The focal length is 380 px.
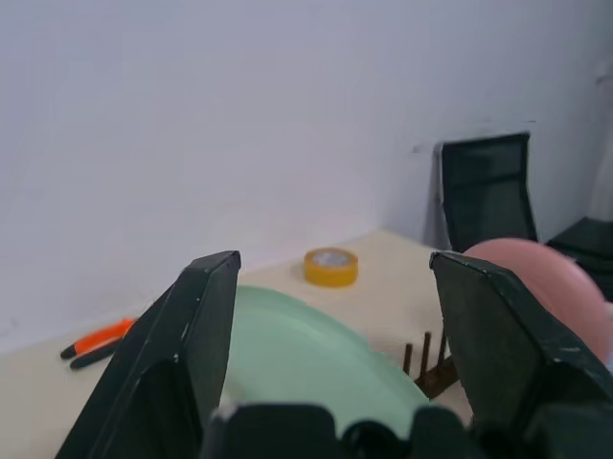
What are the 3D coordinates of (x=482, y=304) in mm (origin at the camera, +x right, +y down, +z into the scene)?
(37, 15, 79)

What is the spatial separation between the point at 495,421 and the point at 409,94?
0.878m

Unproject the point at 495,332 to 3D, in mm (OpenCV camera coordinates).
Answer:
(37, 19, 73)

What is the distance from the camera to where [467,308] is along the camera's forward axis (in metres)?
0.085

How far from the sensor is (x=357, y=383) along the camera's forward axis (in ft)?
1.150

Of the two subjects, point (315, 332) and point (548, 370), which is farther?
point (315, 332)

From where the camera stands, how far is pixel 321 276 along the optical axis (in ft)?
2.154

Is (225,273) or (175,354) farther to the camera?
(225,273)

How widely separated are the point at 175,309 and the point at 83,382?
45.6cm

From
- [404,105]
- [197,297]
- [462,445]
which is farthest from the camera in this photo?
[404,105]

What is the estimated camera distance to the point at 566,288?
36.1 cm

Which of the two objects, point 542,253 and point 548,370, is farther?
point 542,253

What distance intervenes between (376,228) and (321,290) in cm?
31.3

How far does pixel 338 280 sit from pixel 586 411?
60.2 centimetres

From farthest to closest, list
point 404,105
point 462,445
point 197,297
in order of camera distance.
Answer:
point 404,105 → point 197,297 → point 462,445

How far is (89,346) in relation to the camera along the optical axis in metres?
0.479

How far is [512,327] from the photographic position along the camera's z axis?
6.9 centimetres

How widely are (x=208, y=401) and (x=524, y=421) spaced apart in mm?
58

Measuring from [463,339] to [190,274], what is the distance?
0.063 m

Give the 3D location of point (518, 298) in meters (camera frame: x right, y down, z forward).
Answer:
(0.041, 0.013, 0.072)

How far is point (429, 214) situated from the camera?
1.018 metres

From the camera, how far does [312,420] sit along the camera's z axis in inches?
2.00

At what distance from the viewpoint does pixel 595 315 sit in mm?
346
